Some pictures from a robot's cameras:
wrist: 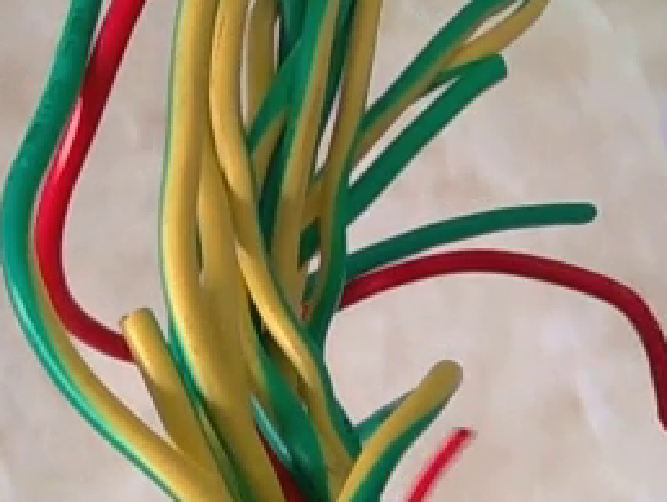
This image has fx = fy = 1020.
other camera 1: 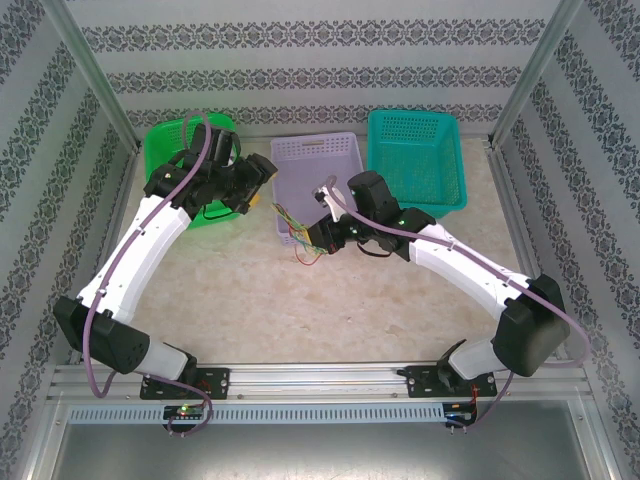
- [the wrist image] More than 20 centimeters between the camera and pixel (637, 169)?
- Yep
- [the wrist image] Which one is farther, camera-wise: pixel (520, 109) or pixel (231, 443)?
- Pixel (520, 109)
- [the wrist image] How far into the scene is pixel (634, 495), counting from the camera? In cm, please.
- 29 centimeters
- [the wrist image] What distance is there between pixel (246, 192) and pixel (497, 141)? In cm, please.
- 27 centimeters
